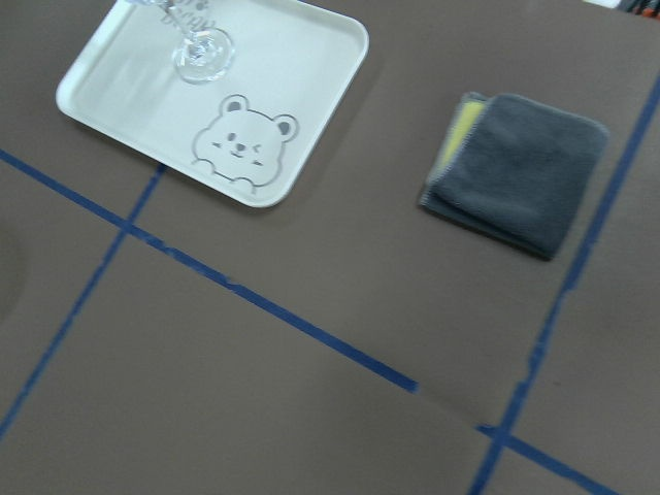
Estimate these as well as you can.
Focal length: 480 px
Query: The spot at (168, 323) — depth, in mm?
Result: 448mm
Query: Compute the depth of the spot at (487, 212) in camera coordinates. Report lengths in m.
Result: 0.403m
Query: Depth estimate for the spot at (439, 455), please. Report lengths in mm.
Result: 374mm
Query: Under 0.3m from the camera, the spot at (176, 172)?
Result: No
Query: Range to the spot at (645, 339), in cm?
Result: 36.8cm
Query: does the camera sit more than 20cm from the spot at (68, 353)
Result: Yes
